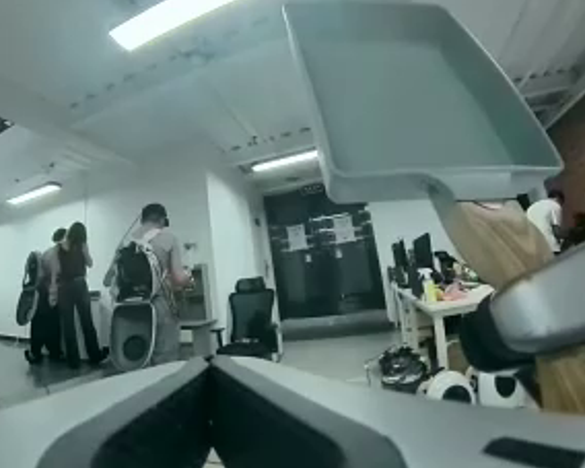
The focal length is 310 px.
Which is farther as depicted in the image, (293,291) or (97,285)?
(293,291)

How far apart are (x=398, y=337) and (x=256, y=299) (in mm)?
2246

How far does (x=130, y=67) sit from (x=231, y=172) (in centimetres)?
218.6

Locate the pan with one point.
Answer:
(413, 99)

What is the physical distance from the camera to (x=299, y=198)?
206.03 inches

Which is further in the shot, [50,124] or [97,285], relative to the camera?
[97,285]

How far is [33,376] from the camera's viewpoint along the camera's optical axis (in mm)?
2097

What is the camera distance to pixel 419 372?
6.637ft

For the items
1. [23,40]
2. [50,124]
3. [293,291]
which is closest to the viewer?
[23,40]

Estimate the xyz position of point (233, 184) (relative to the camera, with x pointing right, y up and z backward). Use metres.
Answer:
(-0.777, 0.667, -4.128)

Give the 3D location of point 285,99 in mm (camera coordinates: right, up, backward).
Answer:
(-31, 1395, -3117)

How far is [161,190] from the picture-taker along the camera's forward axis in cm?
335.8

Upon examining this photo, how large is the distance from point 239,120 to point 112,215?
6.490 feet

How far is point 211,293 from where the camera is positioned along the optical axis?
3.149 m

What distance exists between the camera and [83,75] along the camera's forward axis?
6.359 feet

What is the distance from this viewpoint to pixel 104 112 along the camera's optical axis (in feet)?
7.287

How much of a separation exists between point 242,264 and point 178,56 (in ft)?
8.658

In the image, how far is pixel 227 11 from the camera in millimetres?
1766
